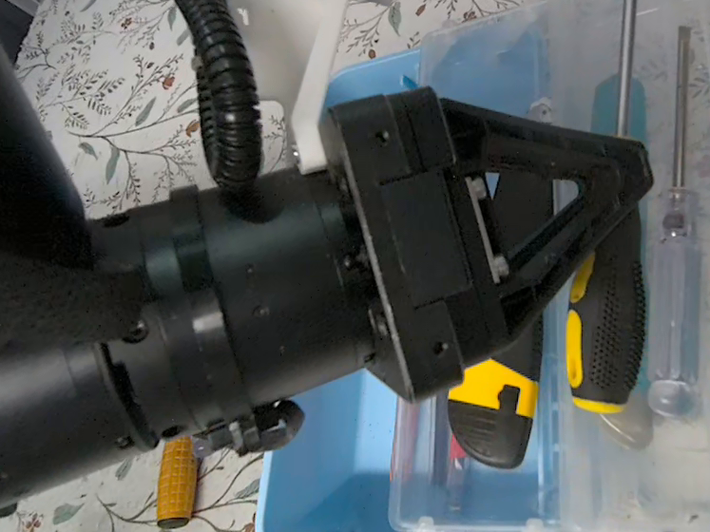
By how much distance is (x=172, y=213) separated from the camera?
171 millimetres

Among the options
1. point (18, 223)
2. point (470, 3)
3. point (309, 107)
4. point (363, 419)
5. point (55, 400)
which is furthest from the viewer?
point (470, 3)

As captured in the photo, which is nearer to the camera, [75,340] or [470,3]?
[75,340]

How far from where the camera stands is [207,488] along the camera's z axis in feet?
1.537

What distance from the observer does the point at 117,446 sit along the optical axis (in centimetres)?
16.8

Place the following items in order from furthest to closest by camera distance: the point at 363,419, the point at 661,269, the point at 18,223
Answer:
the point at 363,419, the point at 661,269, the point at 18,223

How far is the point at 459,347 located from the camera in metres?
0.149

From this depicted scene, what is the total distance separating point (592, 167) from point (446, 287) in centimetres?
7.1

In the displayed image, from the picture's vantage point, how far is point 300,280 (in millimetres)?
163

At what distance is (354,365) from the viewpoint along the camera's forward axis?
17.5 cm

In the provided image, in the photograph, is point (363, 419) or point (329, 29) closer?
point (329, 29)

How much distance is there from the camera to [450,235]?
15.3 centimetres

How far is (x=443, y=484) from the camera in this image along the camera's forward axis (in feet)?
0.904

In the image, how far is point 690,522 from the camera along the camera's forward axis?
7.72 inches

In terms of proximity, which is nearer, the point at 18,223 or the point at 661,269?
the point at 18,223

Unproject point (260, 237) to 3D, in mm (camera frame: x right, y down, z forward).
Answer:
(-21, -7, 165)

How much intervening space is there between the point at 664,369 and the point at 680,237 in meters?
0.044

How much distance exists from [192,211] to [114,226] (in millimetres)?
18

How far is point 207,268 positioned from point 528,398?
15.0 centimetres

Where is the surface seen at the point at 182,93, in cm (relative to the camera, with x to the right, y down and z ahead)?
(-15.2, -15.2, 63.5)

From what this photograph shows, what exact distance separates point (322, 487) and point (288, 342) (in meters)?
0.231

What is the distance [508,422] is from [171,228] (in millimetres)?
154

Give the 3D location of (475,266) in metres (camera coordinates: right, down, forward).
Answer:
(0.030, 0.000, 0.155)
